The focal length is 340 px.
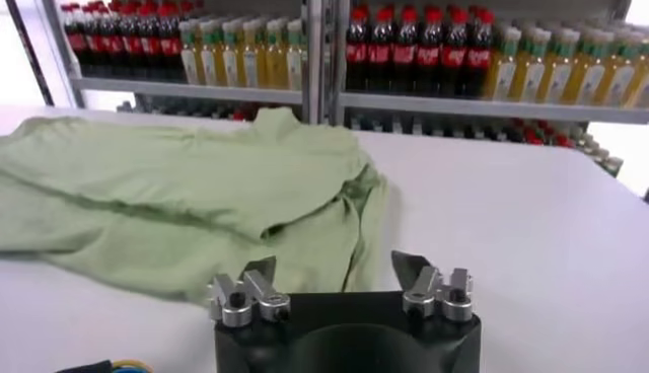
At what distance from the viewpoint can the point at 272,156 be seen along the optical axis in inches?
18.34

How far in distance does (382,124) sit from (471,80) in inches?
13.52

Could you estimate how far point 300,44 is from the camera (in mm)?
1030

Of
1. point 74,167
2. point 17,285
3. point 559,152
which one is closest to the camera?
point 17,285

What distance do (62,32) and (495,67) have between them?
2.181 m

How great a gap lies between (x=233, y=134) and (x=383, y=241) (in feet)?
1.067

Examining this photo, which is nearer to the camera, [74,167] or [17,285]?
[17,285]

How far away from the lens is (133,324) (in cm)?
23.0

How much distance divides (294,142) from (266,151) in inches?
2.14

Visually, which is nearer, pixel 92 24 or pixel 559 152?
pixel 559 152

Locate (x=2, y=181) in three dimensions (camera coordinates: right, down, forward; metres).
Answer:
(-0.386, -0.010, 0.396)

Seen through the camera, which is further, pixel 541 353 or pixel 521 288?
pixel 521 288

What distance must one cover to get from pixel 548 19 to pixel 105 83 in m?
1.577

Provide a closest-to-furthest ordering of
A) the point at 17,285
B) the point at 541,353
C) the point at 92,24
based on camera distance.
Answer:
the point at 541,353, the point at 17,285, the point at 92,24

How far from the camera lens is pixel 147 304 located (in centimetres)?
24.6

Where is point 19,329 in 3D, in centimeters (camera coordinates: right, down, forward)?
(-20.8, 9.4, 22.5)

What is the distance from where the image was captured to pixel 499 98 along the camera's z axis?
983 mm

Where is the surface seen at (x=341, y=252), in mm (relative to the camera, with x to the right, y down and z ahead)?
(11, 55, 294)

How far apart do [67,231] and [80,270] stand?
0.204ft

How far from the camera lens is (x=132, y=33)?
1.100 meters

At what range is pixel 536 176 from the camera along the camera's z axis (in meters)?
0.429

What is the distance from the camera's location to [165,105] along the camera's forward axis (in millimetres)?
1360

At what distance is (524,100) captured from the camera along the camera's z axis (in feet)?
3.182
